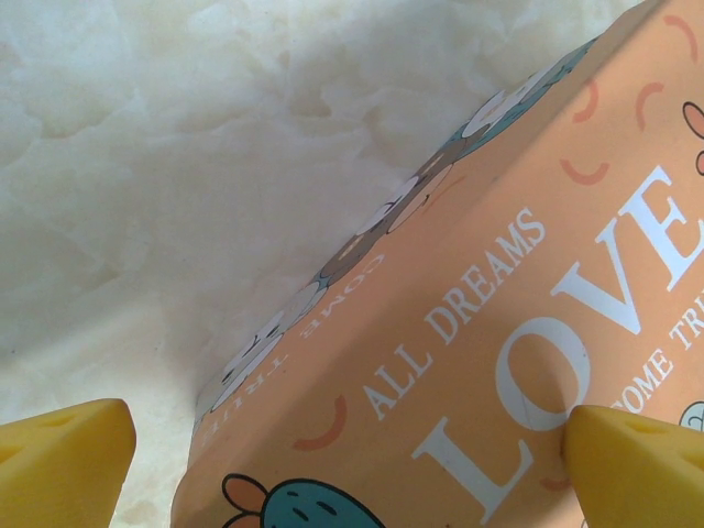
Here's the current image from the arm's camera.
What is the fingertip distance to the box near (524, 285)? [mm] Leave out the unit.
47
